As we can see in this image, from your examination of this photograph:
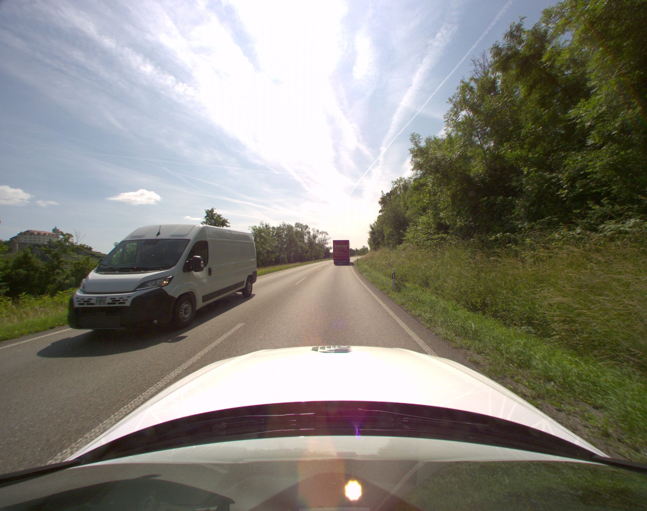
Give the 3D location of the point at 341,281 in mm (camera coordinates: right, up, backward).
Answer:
(781, -1600, -14550)

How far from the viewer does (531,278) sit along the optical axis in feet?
19.6

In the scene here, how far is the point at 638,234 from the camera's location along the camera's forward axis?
4.77 metres

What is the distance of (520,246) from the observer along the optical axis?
25.2ft

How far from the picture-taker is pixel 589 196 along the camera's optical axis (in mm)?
6974

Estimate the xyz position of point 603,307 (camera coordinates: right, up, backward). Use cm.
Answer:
(443, -85, -389)

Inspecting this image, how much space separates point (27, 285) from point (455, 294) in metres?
27.7

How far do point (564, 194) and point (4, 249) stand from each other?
97.8 ft

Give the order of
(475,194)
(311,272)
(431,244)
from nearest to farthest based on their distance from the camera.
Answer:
(475,194)
(431,244)
(311,272)

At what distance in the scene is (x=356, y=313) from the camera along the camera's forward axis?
636 centimetres

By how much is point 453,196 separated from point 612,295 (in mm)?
10891

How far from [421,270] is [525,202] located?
16.1 feet

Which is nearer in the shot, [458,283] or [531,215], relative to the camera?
[458,283]

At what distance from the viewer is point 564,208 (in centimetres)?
755

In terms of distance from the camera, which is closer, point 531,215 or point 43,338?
point 43,338

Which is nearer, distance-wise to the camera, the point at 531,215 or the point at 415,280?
the point at 531,215

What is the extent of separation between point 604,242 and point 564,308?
6.40ft

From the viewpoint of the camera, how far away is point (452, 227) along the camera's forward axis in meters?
14.6

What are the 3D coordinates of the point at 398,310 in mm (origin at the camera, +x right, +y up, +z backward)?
(1927, -1540, -6649)

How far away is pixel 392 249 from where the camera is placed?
21356 millimetres

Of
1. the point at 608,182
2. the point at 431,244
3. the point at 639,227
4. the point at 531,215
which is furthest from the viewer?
the point at 431,244

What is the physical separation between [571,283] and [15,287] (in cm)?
2945

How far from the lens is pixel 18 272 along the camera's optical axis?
16.9 meters
